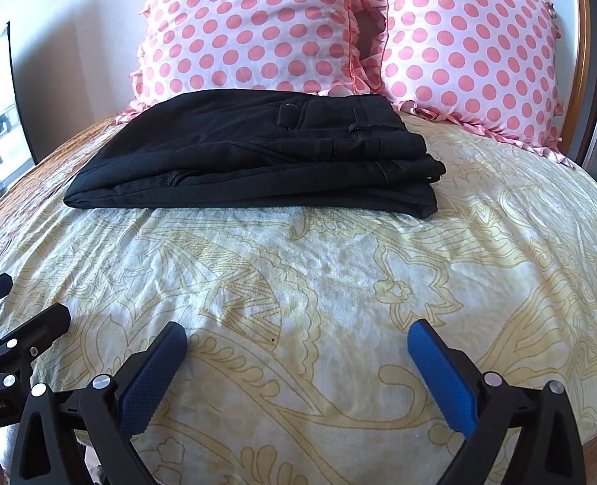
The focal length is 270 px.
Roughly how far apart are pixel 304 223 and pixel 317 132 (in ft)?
0.29

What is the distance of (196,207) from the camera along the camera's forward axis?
0.18 meters

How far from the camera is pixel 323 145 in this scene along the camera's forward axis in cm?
16.5

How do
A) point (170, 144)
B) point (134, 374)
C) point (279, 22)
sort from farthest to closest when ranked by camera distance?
point (279, 22) > point (170, 144) > point (134, 374)

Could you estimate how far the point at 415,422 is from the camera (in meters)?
0.08

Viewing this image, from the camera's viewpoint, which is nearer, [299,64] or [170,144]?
[170,144]

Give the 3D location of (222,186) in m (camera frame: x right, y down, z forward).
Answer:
(-0.049, -0.036, 0.164)

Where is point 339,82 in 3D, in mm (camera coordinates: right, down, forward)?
(66, -262, 376)

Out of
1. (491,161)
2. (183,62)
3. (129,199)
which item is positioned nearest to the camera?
(129,199)

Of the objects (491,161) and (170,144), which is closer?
(170,144)

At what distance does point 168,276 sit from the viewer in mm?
137

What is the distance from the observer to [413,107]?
0.35m

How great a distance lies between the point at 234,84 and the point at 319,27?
0.17m

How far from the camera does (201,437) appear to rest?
7.8cm

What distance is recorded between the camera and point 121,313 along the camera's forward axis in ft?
0.39

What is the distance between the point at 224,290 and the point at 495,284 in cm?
15.7

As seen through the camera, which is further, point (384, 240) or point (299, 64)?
point (299, 64)

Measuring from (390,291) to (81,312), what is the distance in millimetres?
178

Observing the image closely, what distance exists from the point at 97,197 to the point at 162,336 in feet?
0.53

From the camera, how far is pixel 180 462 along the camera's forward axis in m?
0.07

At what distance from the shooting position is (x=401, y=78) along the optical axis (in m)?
0.36

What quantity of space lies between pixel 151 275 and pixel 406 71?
0.45 meters

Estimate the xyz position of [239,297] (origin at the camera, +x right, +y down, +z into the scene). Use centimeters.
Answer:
(-2.9, 2.7, 12.8)
